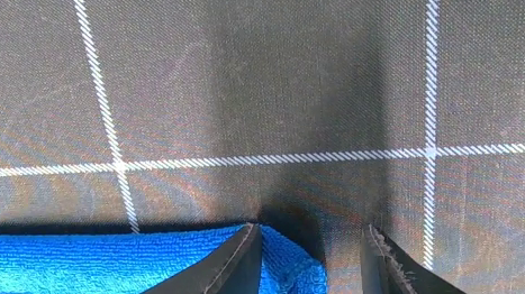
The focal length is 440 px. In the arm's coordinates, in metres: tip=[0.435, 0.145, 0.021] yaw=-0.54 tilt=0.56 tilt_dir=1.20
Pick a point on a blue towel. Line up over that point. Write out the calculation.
Blue towel: at (80, 275)
Going straight down, the gripper lands at: (310, 233)
Error right in the image ≈ -0.083 m
Error up in the image ≈ -0.016 m
Image right, in the arm's axes = (cos(yaw), sin(yaw)) = (cos(-0.54), sin(-0.54)) = (0.858, -0.514)
Image up, in the arm's axes = (-sin(yaw), cos(yaw)) = (0.514, 0.858)
Move = error right · image right + error up · image up = -0.083 · (0.858, -0.514) + (-0.016) · (0.514, 0.858) = (-0.079, 0.029) m
Target = tip + move = (0.435, 0.145) + (-0.079, 0.029) = (0.356, 0.174) m
Length of the move = √((-0.079)² + 0.029²) = 0.084 m
Lined up before moving (within 0.02 m)? 0.084 ≥ 0.02, so no
